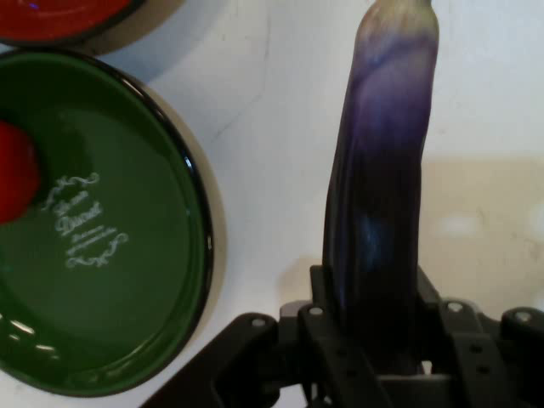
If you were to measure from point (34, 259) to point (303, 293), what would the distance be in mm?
199

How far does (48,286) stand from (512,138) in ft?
1.039

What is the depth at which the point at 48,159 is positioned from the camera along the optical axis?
0.352 meters

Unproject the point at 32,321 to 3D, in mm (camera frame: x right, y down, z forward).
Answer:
(-175, 87, 379)

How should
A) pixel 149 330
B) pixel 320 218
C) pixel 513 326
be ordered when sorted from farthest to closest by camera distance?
pixel 149 330 > pixel 320 218 > pixel 513 326

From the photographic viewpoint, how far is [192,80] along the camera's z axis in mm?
312

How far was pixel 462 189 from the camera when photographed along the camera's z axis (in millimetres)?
278

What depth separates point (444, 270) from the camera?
0.289m

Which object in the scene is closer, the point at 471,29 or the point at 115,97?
the point at 471,29

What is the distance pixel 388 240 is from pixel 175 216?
0.210 meters

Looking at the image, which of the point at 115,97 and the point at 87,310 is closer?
the point at 115,97

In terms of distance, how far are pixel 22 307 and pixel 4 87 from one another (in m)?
0.160

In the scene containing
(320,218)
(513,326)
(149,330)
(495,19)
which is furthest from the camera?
(149,330)

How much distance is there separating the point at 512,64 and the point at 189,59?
6.99 inches

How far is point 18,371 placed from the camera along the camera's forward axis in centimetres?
36.1

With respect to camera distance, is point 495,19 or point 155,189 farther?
point 155,189

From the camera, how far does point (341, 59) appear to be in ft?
0.930

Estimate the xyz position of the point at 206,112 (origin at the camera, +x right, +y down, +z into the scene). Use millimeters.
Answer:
(-40, -55, 314)

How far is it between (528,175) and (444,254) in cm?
5.9

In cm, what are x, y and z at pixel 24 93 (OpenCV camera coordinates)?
(-15.9, -7.0, 33.2)

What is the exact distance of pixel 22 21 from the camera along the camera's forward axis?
0.310 metres

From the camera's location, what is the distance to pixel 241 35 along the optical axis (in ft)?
0.976

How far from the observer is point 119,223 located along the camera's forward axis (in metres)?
0.345
